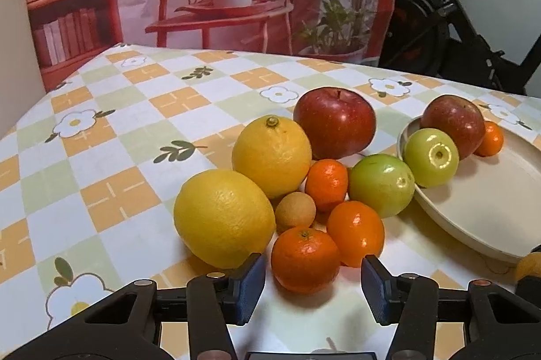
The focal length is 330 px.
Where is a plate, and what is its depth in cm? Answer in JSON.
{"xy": [511, 202], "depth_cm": 26.5}
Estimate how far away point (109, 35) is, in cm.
59.8
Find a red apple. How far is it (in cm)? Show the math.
Position in the image: (339, 123)
Edges: (319, 88), (354, 153)
Apparent span = √((354 - 319)² + (153 - 88)²) = 74 px
Real span ≈ 6.0 cm
Depth = focal length · real span / apparent span = 330 · 6.0 / 74 = 26.8 cm
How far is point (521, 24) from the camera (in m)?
1.100
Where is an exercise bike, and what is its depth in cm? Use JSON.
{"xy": [420, 45], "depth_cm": 126.6}
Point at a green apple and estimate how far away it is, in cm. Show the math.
Position in the image: (429, 154)
Edges: (417, 130), (446, 182)
Apparent span = √((446 - 417)² + (182 - 130)²) = 60 px
Real span ≈ 4.6 cm
Depth = focal length · real span / apparent span = 330 · 4.6 / 60 = 25.3 cm
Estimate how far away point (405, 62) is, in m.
1.358
